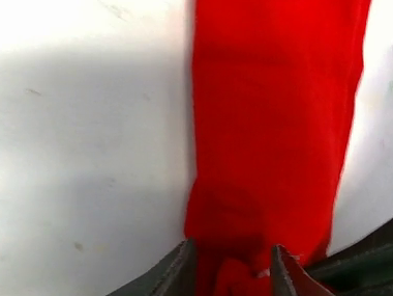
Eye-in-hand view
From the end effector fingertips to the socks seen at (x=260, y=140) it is 1.8 inches.
